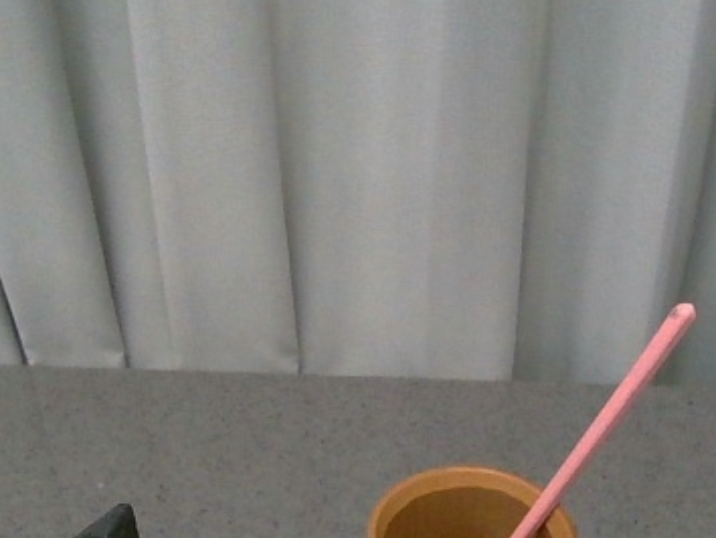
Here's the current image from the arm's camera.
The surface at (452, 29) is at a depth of 0.514m.
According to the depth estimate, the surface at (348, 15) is 0.529m from the camera.
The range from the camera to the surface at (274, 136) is 0.557m.
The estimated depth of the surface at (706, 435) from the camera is 0.553m.
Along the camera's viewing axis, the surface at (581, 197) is 0.586m out.
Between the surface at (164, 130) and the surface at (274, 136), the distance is 0.071m.
